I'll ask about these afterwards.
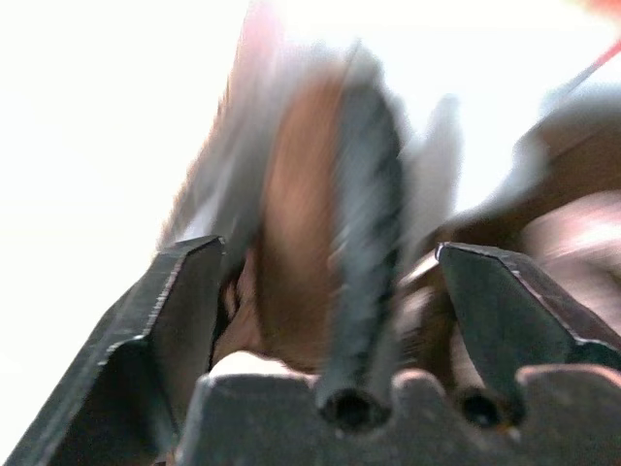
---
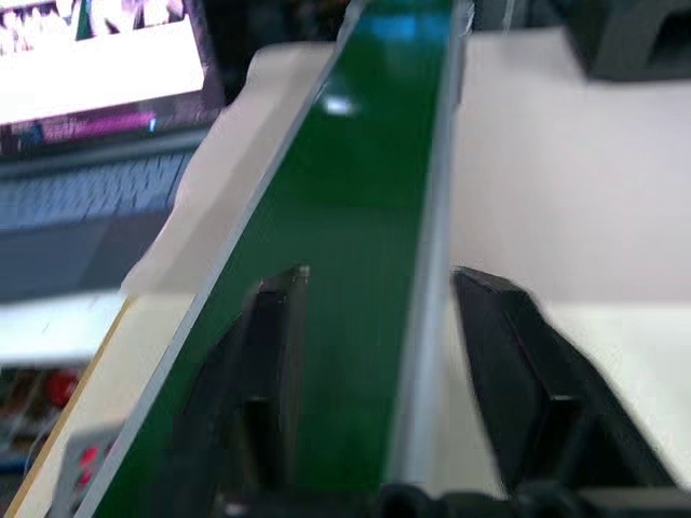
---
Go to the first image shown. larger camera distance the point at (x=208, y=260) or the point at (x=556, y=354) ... the point at (x=208, y=260)
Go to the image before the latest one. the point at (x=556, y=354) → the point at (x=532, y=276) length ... 1.6cm
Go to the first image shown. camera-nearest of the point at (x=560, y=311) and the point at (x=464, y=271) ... the point at (x=560, y=311)
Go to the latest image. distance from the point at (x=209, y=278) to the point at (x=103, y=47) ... 41.5cm
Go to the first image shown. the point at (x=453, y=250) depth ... 9.5cm
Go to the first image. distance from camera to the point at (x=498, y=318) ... 7.7cm
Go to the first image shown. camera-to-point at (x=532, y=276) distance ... 7.3cm
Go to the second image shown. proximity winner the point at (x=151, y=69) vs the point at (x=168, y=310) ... the point at (x=168, y=310)
